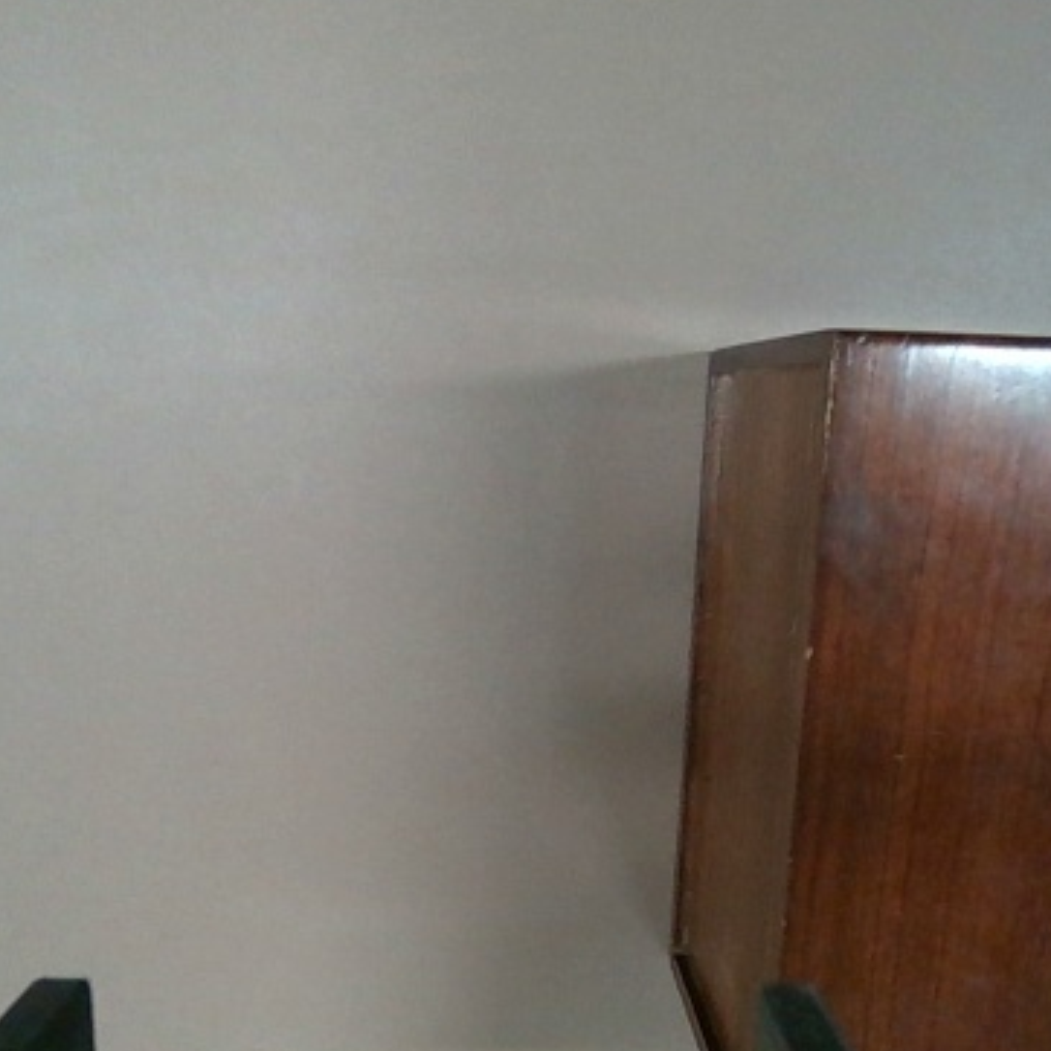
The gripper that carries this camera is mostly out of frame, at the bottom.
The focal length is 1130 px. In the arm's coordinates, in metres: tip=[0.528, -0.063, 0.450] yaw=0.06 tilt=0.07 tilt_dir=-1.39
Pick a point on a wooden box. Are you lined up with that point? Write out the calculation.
Wooden box: at (1049, 750)
Spot straight below the gripper: (468, 602)
Error right in the picture ≈ 0.219 m
Error up in the picture ≈ -0.030 m
Picture right, in the arm's axes = (cos(yaw), sin(yaw)) = (cos(0.06), sin(0.06)) = (0.998, 0.060)
Picture up, in the arm's axes = (-sin(yaw), cos(yaw)) = (-0.060, 0.998)
Move = error right × picture right + error up × picture up = 0.219 × (0.998, 0.060) + (-0.030) × (-0.060, 0.998) = (0.220, -0.017) m
Target = tip + move = (0.528, -0.063) + (0.220, -0.017) = (0.748, -0.080) m
Distance to move = √(0.220² + (-0.017)²) = 0.221 m
Lined up (within 0.02 m)? 0.221 ≥ 0.02, so no
